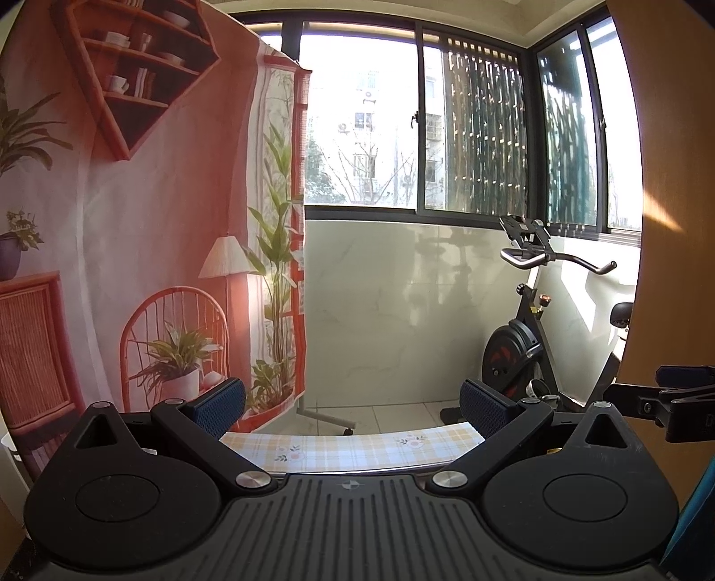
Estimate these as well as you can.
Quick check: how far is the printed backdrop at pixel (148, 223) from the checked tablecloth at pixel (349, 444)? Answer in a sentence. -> The straight-line distance between the printed backdrop at pixel (148, 223) and the checked tablecloth at pixel (349, 444) is 0.71 meters.
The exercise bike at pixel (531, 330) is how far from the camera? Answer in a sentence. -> The camera is separated from the exercise bike at pixel (531, 330) by 1.30 meters.
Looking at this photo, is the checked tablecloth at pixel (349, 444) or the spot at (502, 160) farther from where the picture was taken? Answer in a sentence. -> Comparing how far the checked tablecloth at pixel (349, 444) and the spot at (502, 160) are from the camera, the farther is the spot at (502, 160).
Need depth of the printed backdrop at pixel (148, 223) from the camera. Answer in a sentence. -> The distance from the camera to the printed backdrop at pixel (148, 223) comes out to 0.70 meters.
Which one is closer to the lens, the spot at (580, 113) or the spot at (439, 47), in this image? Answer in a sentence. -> In the comparison between the spot at (580, 113) and the spot at (439, 47), the closer to the camera is the spot at (580, 113).
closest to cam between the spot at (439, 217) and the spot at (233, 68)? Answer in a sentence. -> In the comparison between the spot at (439, 217) and the spot at (233, 68), the closer to the camera is the spot at (233, 68).
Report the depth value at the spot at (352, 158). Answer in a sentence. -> The spot at (352, 158) has a depth from the camera of 1.61 meters.
